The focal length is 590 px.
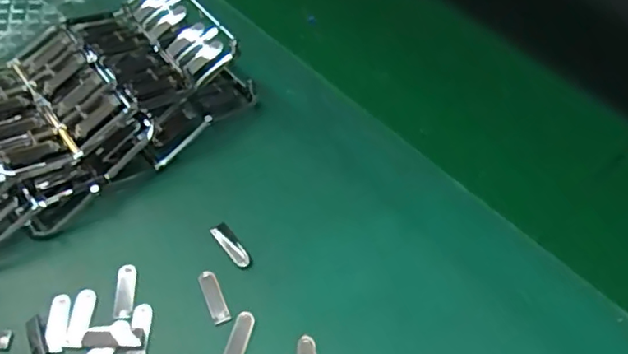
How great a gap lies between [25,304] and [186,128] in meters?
0.12

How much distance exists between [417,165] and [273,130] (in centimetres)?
8.9

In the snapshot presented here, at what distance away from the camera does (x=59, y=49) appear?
0.34 m

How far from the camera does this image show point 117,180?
12.53 inches

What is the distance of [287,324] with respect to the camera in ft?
0.94

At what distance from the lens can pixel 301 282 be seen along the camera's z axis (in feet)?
0.99

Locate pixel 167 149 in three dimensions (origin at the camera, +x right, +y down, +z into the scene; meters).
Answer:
(-0.083, -0.016, 0.333)

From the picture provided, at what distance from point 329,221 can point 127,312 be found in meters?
0.11

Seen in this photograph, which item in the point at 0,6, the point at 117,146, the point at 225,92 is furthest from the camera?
the point at 0,6

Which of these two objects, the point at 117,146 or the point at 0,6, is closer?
the point at 117,146

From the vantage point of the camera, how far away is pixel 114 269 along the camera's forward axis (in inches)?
11.73

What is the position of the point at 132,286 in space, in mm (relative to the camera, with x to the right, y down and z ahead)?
(-90, 54, 295)

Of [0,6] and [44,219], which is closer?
[44,219]

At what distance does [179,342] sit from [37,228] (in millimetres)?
99

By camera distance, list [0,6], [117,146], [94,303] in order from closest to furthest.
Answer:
1. [94,303]
2. [117,146]
3. [0,6]

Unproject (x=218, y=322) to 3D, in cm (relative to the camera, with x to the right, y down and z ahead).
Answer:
(-4.6, 7.0, 28.5)

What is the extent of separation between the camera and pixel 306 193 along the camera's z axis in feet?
1.08

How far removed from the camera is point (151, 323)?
0.938 feet

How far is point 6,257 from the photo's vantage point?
11.88 inches

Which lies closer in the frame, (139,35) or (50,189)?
(50,189)

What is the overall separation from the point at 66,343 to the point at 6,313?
0.04 m

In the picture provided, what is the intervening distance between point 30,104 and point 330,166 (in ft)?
0.56

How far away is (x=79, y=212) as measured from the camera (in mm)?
312
